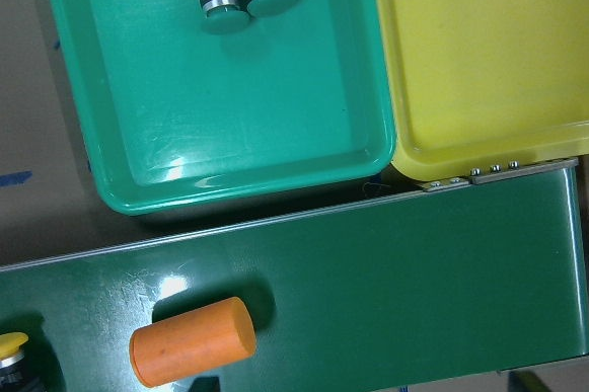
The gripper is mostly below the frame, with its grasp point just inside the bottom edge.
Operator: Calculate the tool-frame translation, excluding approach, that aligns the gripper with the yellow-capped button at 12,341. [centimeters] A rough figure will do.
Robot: 25 cm left; 6 cm down
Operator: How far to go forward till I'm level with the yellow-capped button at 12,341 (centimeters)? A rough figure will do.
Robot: Around 18 cm
